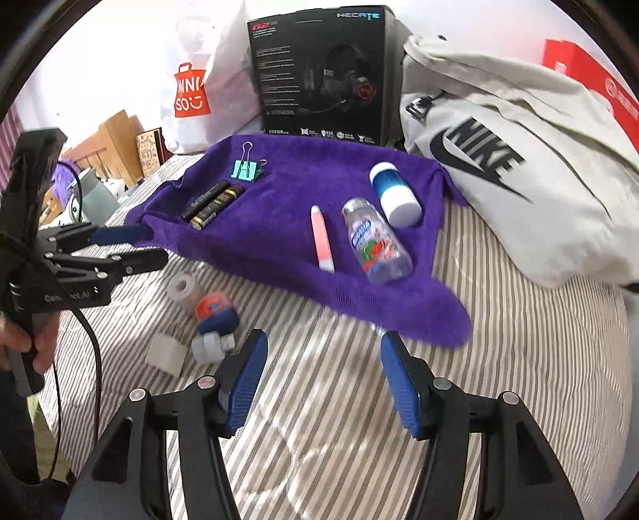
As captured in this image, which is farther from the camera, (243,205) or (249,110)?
(249,110)

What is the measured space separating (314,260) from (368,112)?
24.6 cm

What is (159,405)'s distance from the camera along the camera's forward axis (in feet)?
0.206

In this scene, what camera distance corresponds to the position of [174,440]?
133 millimetres

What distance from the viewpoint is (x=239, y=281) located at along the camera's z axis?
0.220 m

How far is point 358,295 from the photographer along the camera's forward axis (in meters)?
0.171

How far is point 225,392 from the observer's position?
0.071 meters

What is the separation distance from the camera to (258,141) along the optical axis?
13.01 inches

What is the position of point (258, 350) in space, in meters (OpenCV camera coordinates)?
(-0.029, 0.034, 0.103)

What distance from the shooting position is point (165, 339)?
16.2 cm

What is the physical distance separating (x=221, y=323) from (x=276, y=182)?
199 mm

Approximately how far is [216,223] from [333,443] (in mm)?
249

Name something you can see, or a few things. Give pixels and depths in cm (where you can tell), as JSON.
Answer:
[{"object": "clear bottle", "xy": [376, 244]}, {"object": "pink marker", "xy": [322, 240], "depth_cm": 21.6}, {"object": "blue-and-white jar", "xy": [395, 192], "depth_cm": 22.0}, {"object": "purple towel", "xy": [280, 224], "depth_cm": 25.2}, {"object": "teal binder clip", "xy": [248, 170], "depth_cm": 30.1}]

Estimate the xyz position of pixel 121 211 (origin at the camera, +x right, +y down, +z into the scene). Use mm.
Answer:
(-377, -113, 330)

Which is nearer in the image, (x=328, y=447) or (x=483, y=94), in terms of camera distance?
(x=328, y=447)

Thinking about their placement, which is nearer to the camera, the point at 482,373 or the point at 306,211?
the point at 482,373

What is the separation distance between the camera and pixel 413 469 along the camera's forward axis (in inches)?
4.72

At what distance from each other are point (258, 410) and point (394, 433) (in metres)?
0.098
